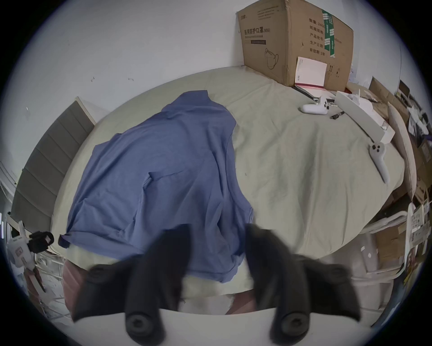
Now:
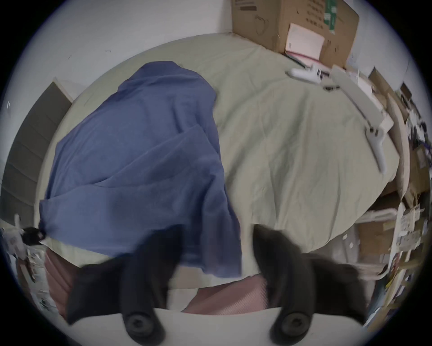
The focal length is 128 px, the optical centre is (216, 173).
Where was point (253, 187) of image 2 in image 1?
[286, 211]
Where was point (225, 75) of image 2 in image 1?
[250, 117]
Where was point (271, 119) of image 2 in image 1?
[293, 157]
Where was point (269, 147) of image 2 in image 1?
[294, 180]
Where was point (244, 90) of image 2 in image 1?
[269, 132]
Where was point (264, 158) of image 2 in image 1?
[291, 189]
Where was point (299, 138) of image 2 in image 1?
[315, 169]
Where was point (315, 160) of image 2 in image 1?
[329, 185]
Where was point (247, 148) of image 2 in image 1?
[279, 182]
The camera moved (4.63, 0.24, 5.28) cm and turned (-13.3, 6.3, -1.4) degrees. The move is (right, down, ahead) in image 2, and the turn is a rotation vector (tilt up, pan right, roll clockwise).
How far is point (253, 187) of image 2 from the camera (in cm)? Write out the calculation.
Match in image 1: (286, 211)
Lens distortion: too large to triangulate
Depth by eye ~ 15.1 cm
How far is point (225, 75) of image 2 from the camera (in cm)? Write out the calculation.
Match in image 1: (250, 117)
Lens distortion: too large to triangulate
Depth by eye ~ 24.5 cm
